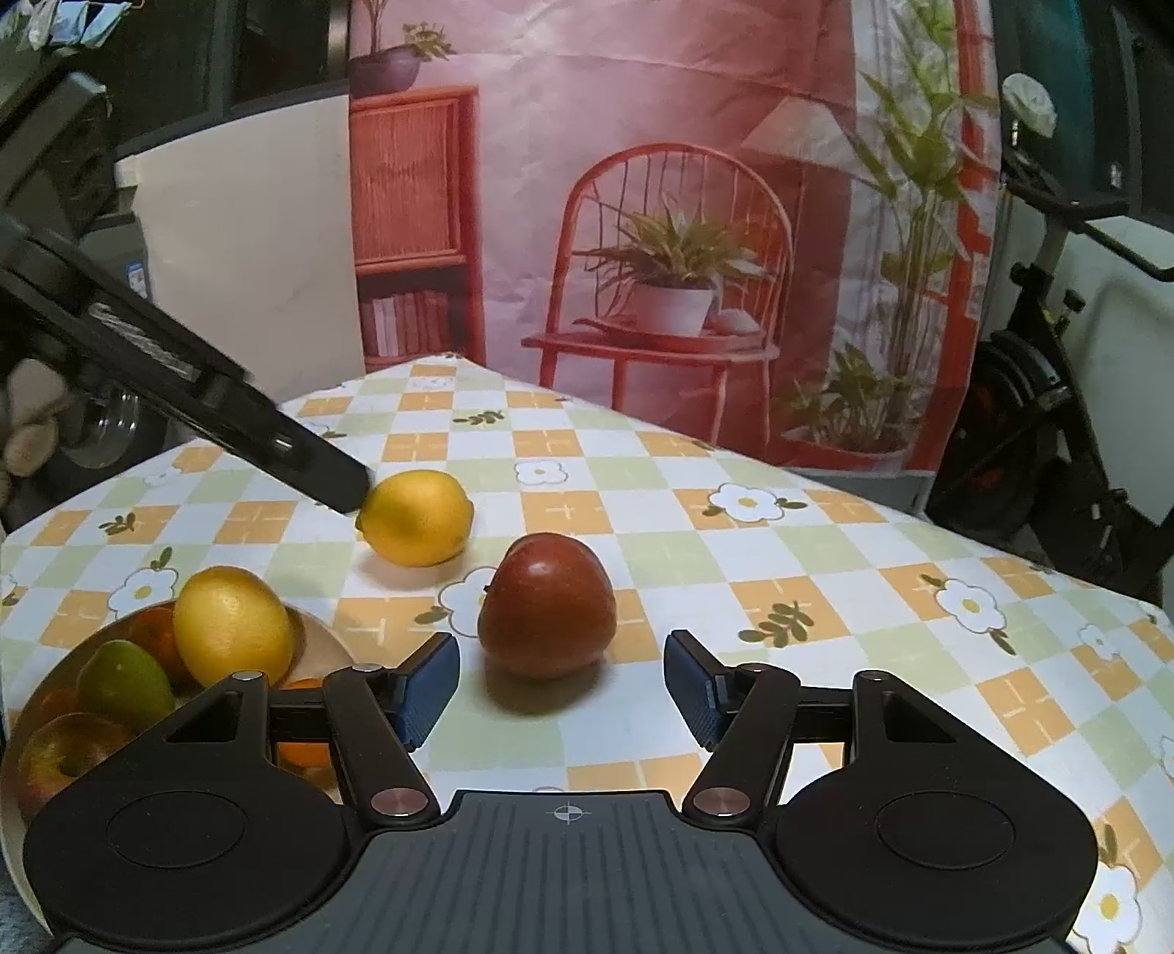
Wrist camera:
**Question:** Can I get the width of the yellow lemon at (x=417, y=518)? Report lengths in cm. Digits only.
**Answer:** 6.0

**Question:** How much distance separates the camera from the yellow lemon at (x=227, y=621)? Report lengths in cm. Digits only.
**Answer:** 19.3

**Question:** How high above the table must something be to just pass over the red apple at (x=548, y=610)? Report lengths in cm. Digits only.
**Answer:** 5.6

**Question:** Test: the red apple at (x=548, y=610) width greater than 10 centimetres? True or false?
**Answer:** false

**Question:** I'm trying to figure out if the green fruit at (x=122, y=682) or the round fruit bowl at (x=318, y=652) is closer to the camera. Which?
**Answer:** green fruit

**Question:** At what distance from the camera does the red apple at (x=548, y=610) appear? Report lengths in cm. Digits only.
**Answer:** 21.8

